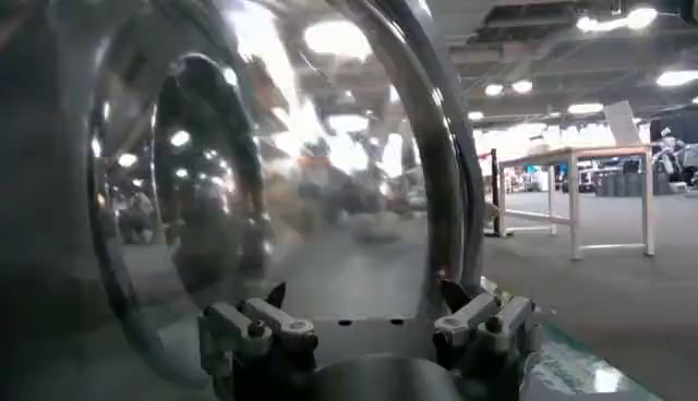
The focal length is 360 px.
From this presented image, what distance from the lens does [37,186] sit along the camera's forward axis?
9.69 inches

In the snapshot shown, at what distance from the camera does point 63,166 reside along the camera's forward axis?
0.260 metres

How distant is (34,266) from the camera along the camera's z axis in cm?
24.4

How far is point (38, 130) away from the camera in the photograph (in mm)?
247

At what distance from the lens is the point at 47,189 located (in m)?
0.251

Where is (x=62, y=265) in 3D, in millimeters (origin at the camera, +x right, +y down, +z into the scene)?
(-208, 44, 259)

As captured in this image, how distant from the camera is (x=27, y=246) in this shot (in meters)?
0.241

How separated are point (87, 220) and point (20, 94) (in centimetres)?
9.5

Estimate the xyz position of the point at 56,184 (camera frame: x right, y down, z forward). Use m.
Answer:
(-0.211, -0.015, 0.256)

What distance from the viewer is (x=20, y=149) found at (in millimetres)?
239

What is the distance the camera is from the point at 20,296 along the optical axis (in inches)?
9.31

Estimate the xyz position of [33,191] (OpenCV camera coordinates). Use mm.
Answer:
(-217, -9, 244)

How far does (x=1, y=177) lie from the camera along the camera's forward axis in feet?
0.755
